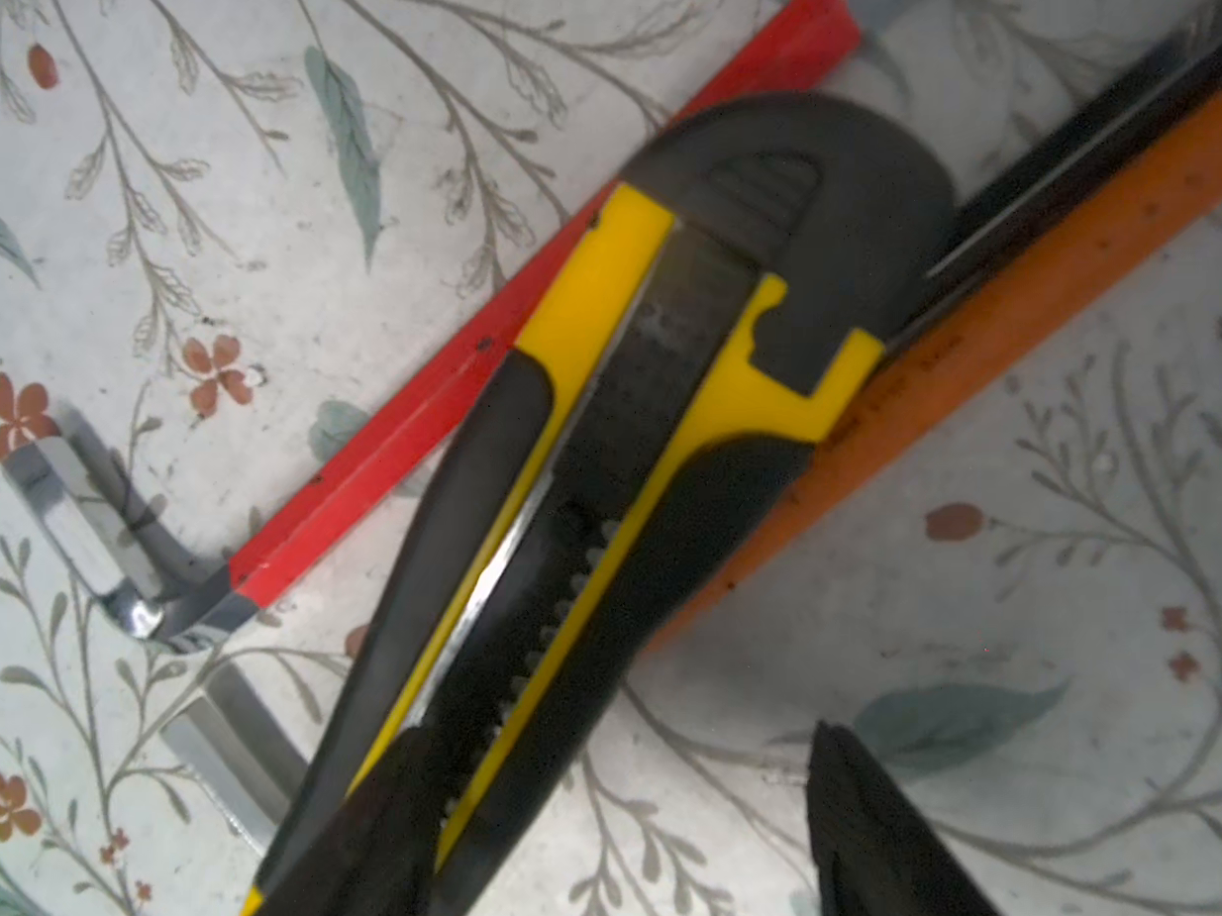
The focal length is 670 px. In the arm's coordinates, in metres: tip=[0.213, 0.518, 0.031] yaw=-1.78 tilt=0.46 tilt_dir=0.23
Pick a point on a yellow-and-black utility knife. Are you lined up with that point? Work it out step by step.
Yellow-and-black utility knife: pixel (700, 342)
Spot straight below the gripper: (646, 699)
Error right in the picture ~ 0.012 m
Error up in the picture ~ 0.056 m
Picture right, in the arm's axes = (cos(yaw), sin(yaw)) = (cos(-1.78), sin(-1.78)) = (-0.208, -0.978)
Picture up, in the arm's axes = (-sin(yaw), cos(yaw)) = (0.978, -0.208)
Move = error right * picture right + error up * picture up = 0.012 * (-0.208, -0.978) + 0.056 * (0.978, -0.208) = (0.052, -0.023) m
New position = tip + move = (0.213, 0.518) + (0.052, -0.023) = (0.265, 0.495) m
Length of the move = sqrt(0.052**2 + (-0.023)**2) = 0.057 m
Lined up (within 0.02 m)? 0.057 >= 0.02, so no
